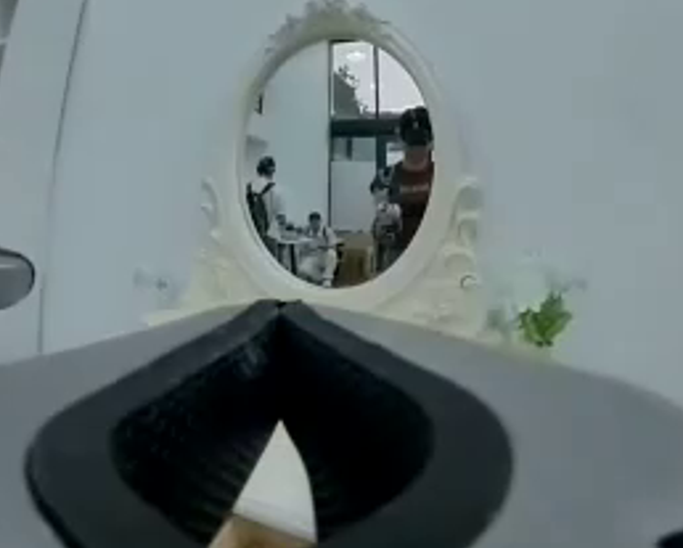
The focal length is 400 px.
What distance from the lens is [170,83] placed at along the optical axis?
0.937 meters

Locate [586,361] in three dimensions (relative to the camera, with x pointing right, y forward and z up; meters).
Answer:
(0.469, 0.778, -0.195)

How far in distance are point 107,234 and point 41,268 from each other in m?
0.350

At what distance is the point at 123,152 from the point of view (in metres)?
1.005

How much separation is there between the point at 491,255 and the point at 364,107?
41.2 centimetres

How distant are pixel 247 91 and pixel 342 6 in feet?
1.003

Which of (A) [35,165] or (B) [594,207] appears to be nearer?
(B) [594,207]

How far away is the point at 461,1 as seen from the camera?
725 millimetres

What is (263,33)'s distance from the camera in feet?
2.775

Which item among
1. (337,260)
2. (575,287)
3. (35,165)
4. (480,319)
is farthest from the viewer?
(35,165)

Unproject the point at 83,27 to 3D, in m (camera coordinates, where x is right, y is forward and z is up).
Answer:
(-0.906, 1.013, 0.789)

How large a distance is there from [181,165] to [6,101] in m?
0.645

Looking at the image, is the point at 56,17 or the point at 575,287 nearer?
the point at 575,287

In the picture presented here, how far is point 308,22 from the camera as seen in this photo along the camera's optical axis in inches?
30.41

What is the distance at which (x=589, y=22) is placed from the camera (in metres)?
0.678

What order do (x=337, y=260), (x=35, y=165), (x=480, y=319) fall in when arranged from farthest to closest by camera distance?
(x=35, y=165) → (x=337, y=260) → (x=480, y=319)

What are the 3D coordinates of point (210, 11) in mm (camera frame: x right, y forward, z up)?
(-355, 875, 693)

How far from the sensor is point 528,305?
0.673 meters

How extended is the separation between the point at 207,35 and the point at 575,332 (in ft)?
3.629

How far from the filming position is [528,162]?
0.754 meters

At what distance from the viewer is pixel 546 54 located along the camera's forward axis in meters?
0.709

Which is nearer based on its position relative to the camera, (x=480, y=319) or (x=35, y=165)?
(x=480, y=319)

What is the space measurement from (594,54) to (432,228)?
19.76 inches
